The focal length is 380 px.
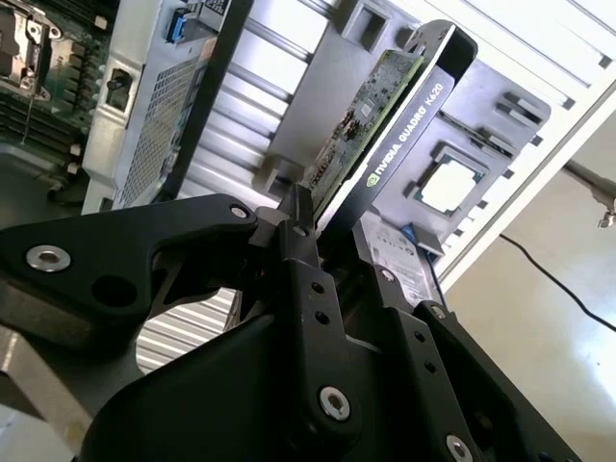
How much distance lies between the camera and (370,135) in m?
0.124

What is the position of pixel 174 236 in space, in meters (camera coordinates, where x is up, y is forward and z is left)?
(-0.001, 0.085, 0.030)

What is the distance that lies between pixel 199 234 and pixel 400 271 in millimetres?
274

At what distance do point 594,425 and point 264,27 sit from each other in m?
2.632

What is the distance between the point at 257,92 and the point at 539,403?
2245 mm

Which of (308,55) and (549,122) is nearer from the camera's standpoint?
(308,55)

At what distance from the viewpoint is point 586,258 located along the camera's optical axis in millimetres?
1465

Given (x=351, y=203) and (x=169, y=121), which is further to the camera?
(x=169, y=121)

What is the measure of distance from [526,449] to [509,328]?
72.33 inches

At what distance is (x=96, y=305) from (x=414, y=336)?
0.067 m

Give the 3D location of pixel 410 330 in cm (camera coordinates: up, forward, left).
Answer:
(-2.4, 9.1, -2.5)

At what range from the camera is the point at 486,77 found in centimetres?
33.3

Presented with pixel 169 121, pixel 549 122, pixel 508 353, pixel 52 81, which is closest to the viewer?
pixel 169 121

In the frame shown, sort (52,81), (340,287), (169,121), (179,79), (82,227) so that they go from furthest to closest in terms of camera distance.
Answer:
1. (52,81)
2. (169,121)
3. (179,79)
4. (340,287)
5. (82,227)

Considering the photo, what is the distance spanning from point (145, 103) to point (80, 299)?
175 mm

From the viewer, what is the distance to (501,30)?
32.0cm

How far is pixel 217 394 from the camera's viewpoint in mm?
62

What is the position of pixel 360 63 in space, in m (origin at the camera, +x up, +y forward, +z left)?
(0.146, 0.332, -0.047)

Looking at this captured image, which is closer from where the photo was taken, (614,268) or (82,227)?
(82,227)

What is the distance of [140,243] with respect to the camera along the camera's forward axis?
0.078 metres

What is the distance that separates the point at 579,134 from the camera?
365 mm

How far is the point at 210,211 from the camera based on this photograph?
0.329 ft

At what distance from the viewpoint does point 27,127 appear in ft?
1.136
